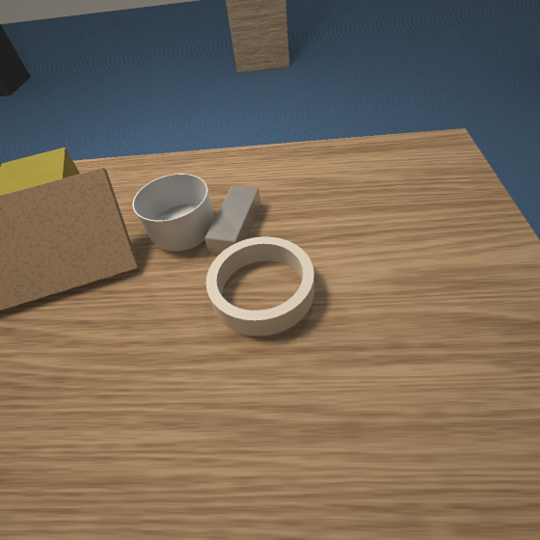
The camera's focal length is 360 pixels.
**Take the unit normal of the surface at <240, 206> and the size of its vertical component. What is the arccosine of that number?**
0 deg

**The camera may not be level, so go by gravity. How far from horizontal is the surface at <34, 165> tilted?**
0 deg

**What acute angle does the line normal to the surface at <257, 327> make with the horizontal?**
0 deg

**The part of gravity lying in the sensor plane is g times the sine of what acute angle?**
41 deg

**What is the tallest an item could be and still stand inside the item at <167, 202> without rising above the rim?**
3.9 cm

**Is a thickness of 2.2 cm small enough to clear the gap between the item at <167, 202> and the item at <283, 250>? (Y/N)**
Y

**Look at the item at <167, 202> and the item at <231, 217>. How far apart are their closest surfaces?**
0.6 cm

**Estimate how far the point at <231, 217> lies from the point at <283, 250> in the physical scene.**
7.1 cm

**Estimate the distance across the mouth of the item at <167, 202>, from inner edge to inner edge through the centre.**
7.5 cm

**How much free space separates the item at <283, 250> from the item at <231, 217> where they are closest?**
0.4 cm

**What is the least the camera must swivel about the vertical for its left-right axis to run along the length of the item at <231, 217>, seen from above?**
76 deg

